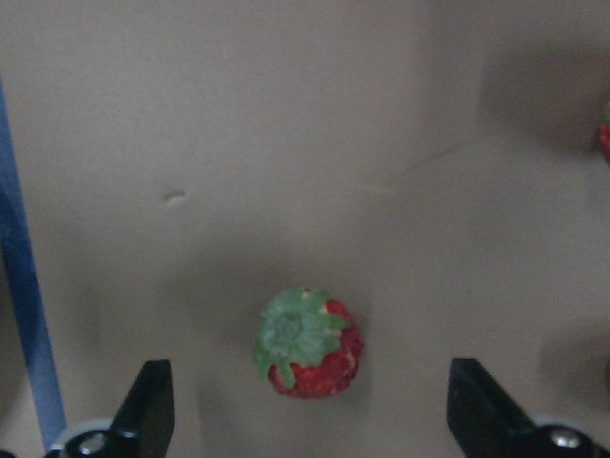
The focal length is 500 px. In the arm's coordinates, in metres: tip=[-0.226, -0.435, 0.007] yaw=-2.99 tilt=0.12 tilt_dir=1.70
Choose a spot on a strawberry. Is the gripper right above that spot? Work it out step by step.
Strawberry: at (306, 352)
Going straight down, the gripper lands at: (310, 379)
Offset right in the picture ≈ -0.002 m
Offset up in the picture ≈ 0.016 m
Picture right, in the arm's axes = (cos(yaw), sin(yaw)) = (cos(-2.99), sin(-2.99)) = (-0.989, -0.151)
Picture up, in the arm's axes = (-sin(yaw), cos(yaw)) = (0.151, -0.989)
Move = offset right · picture right + offset up · picture up = -0.002 · (-0.989, -0.151) + 0.016 · (0.151, -0.989) = (0.004, -0.016) m
Target = tip + move = (-0.226, -0.435) + (0.004, -0.016) = (-0.222, -0.451) m
Length of the move = √(0.004² + (-0.016)²) = 0.016 m
Lined up (within 0.02 m)? 0.016 < 0.02, so yes
